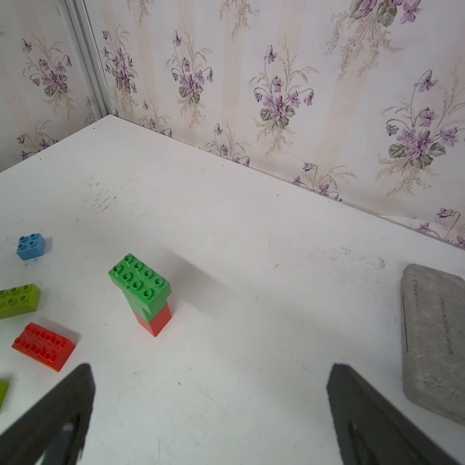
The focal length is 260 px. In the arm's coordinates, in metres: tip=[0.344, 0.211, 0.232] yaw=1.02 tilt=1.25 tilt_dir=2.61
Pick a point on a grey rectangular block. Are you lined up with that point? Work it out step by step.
Grey rectangular block: at (445, 342)
Where the gripper would land if lowered vertically: (217, 460)
Error right in the image ≈ 0.251 m
Error up in the image ≈ 0.093 m
Image right, in the arm's axes = (cos(yaw), sin(yaw)) = (cos(1.02), sin(1.02)) = (0.523, 0.852)
Image up, in the arm's axes = (-sin(yaw), cos(yaw)) = (-0.852, 0.523)
Move = error right × image right + error up × image up = 0.251 × (0.523, 0.852) + 0.093 × (-0.852, 0.523) = (0.052, 0.262) m
New position = tip + move = (0.344, 0.211) + (0.052, 0.262) = (0.396, 0.473) m
Distance to move = √(0.052² + 0.262²) = 0.267 m
Lined up (within 0.02 m)? 0.267 ≥ 0.02, so no
